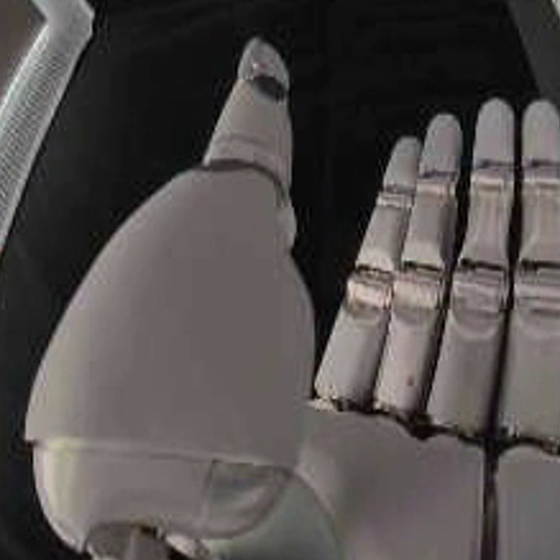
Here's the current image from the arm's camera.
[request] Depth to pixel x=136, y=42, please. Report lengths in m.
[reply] Looking through the camera, pixel x=136, y=42 is about 1.233 metres away.
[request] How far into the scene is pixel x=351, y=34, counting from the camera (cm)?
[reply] From where the picture was taken, pixel x=351, y=34 is about 86.4 centimetres away.
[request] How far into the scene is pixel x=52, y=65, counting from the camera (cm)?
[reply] Pixel x=52, y=65 lies at roughly 131.8 centimetres from the camera.
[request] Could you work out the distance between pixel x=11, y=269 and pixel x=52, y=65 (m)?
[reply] From pixel x=11, y=269 to pixel x=52, y=65 it is 0.788 metres.
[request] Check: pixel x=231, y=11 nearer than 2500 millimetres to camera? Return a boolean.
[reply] True
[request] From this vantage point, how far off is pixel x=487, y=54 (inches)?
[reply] Looking through the camera, pixel x=487, y=54 is about 27.9 inches away.
